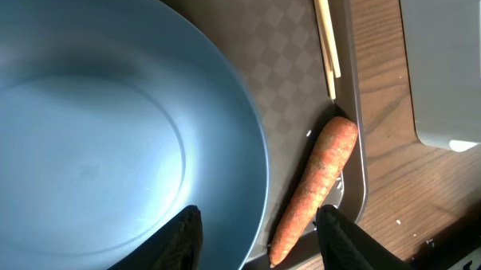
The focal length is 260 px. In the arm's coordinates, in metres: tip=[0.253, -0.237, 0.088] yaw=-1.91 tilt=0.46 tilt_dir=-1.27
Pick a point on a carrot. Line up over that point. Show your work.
Carrot: at (333, 146)
Going straight down, the gripper lands at: (208, 154)
Gap right in the image: about 0.088 m
Gap up in the image: about 0.002 m
Image right, in the arm's axes = (cos(yaw), sin(yaw)) = (cos(-1.91), sin(-1.91)) = (-0.333, -0.943)
Image up, in the arm's axes = (-sin(yaw), cos(yaw)) = (0.943, -0.333)
Move = gap right * image right + gap up * image up = 0.088 * (-0.333, -0.943) + 0.002 * (0.943, -0.333) = (-0.027, -0.084) m
New position = tip + move = (0.253, -0.237) + (-0.027, -0.084) = (0.226, -0.321) m
Distance to move = sqrt((-0.027)^2 + (-0.084)^2) = 0.088 m
Lined up already (within 0.02 m)? 0.088 >= 0.02, so no
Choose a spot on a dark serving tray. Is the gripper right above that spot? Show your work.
Dark serving tray: at (254, 17)
Going straight down, the gripper lands at: (208, 154)
Gap right in the image: about 0.034 m
Gap up in the image: about 0.091 m
Image right, in the arm's axes = (cos(yaw), sin(yaw)) = (cos(-1.91), sin(-1.91)) = (-0.333, -0.943)
Image up, in the arm's axes = (-sin(yaw), cos(yaw)) = (0.943, -0.333)
Move = gap right * image right + gap up * image up = 0.034 * (-0.333, -0.943) + 0.091 * (0.943, -0.333) = (0.074, -0.062) m
New position = tip + move = (0.253, -0.237) + (0.074, -0.062) = (0.327, -0.299) m
Distance to move = sqrt(0.074^2 + (-0.062)^2) = 0.097 m
Lined up (within 0.02 m)? 0.097 >= 0.02, so no
